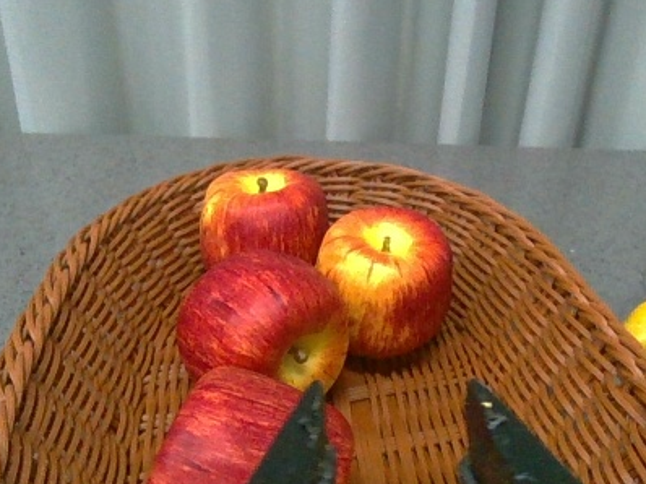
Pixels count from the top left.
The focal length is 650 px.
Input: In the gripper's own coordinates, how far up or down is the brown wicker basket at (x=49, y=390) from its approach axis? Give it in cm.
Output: 9.8 down
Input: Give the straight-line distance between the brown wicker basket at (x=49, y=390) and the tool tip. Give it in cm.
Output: 18.4
